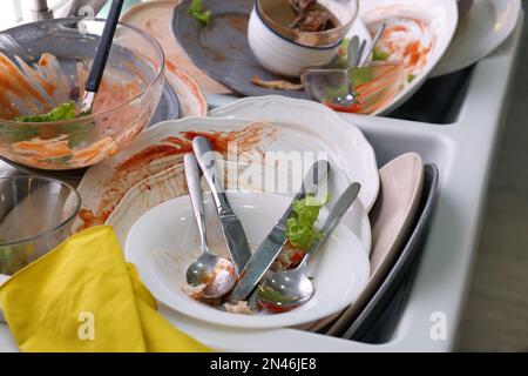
What length does the glass bowl located at [356, 86] have?
Answer:
Probably 110mm.
The butter knife located at [275, 239]: how wide?
Answer:
roughly 17mm
Compute the real length of the dirty white plate located at [250, 139].
Answer:
Looks like 274mm.
The glass bowl located at [356, 86] and the second metal spoon located at [207, 261]: which one is nearer to the camera?
Answer:
The second metal spoon, it seems.
Need depth of the dirty white plate located at [250, 139] from the camera.
Answer:
Approximately 1012mm.
